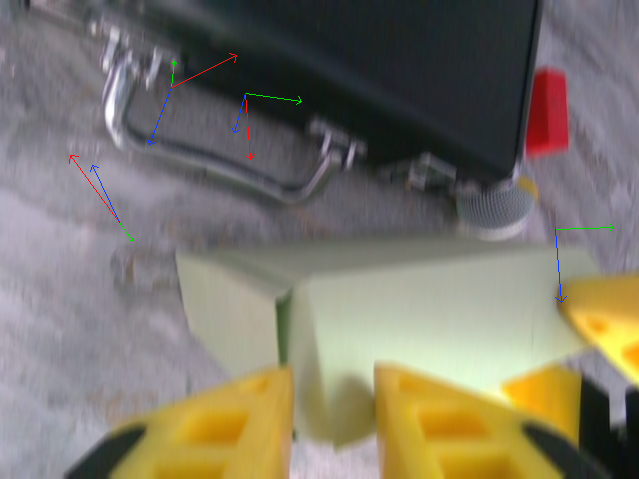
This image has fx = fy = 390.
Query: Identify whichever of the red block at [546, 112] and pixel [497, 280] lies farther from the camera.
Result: red block at [546, 112]
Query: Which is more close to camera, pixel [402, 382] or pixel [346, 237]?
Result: pixel [402, 382]
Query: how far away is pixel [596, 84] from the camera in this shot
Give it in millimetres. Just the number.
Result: 402
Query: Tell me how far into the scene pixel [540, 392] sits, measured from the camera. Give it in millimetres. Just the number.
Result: 178
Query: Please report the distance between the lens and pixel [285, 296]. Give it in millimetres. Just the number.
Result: 103
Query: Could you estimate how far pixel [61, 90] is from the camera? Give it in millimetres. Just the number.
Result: 158
